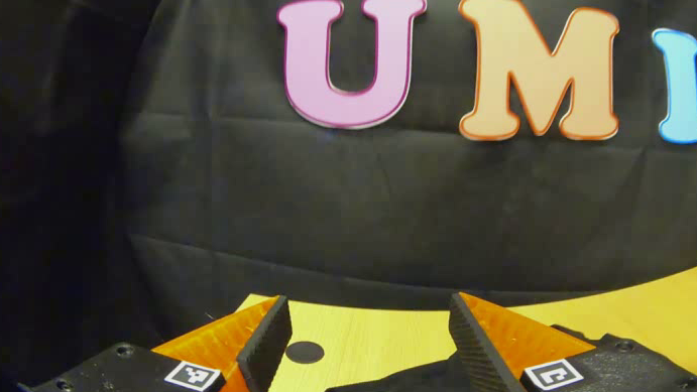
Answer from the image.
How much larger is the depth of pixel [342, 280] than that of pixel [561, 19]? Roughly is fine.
Approximately 26cm.
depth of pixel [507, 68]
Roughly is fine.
Approximately 45cm.
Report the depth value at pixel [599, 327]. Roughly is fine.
Approximately 37cm.
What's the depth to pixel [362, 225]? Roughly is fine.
Approximately 61cm.
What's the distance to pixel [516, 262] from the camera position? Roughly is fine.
Approximately 55cm.
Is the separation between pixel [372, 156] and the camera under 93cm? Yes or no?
Yes.
